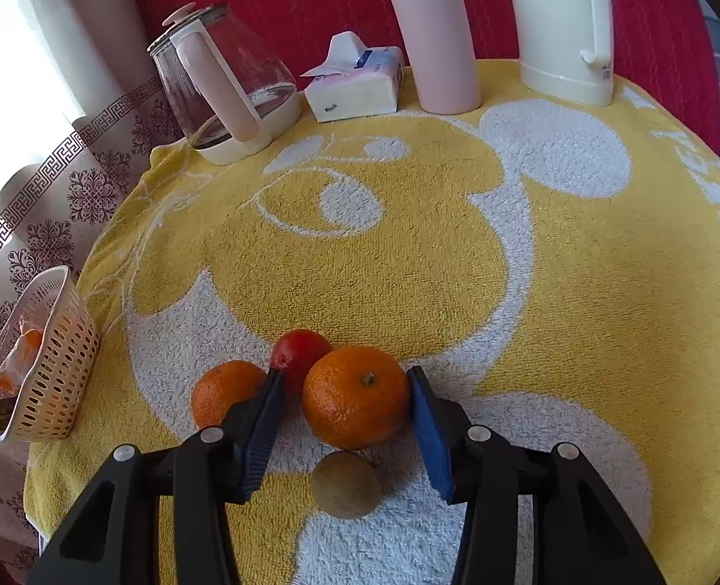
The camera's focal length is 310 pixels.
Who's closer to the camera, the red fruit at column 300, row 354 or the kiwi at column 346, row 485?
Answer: the kiwi
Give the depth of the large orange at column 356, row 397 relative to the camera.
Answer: approx. 9.8 centimetres
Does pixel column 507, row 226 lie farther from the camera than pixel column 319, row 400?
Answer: yes
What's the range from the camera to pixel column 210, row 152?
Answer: approx. 31.0 centimetres
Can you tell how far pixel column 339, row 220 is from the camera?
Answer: approx. 19.7 centimetres
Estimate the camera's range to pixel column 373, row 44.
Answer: approx. 54.9 centimetres
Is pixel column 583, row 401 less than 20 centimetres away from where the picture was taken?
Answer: yes
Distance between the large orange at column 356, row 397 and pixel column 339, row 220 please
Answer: approx. 12.9 centimetres
